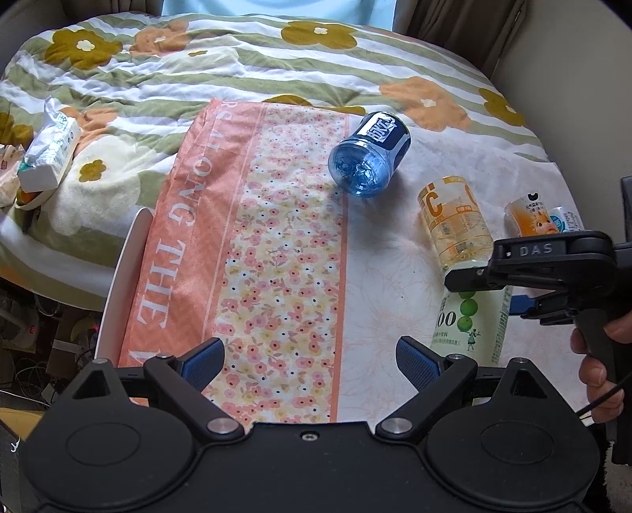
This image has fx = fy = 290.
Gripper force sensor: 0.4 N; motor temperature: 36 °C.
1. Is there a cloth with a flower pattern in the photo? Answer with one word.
Yes
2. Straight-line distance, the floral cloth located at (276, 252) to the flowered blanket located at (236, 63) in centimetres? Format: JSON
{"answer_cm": 72.9}
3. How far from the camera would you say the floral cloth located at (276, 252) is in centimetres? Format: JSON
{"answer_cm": 26.7}
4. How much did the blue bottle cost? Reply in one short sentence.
The photo doesn't show what the blue bottle cost, so I can't tell.
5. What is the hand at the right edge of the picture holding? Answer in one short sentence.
It is holding a black gripper-like device.
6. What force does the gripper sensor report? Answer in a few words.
0.4 N
